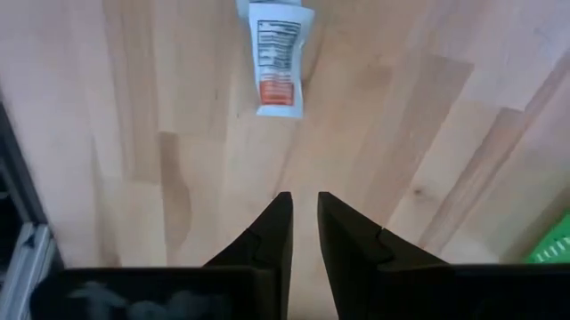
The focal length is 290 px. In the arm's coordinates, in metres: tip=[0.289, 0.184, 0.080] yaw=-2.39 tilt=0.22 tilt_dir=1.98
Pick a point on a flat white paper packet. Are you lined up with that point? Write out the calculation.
Flat white paper packet: at (275, 54)
Spot straight below the gripper: (311, 114)
Gap right in the image ≈ -0.021 m
Gap up in the image ≈ 0.037 m
Image right, in the arm's axes = (cos(yaw), sin(yaw)) = (cos(-2.39), sin(-2.39)) = (-0.731, -0.683)
Image up, in the arm's axes = (-sin(yaw), cos(yaw)) = (0.683, -0.731)
Move = gap right × image right + gap up × image up = -0.021 × (-0.731, -0.683) + 0.037 × (0.683, -0.731) = (0.041, -0.013) m
Target = tip + move = (0.289, 0.184) + (0.041, -0.013) = (0.330, 0.171) m
Length of the move = √(0.041² + (-0.013)²) = 0.043 m
Lined up (within 0.02 m)? 0.043 ≥ 0.02, so no
